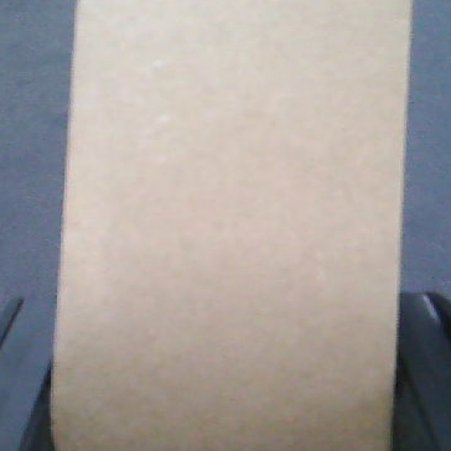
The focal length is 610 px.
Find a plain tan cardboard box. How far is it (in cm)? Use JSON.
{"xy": [234, 202], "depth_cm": 8.5}
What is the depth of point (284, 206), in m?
0.084
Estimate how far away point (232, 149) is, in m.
0.085
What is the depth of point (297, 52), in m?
0.085
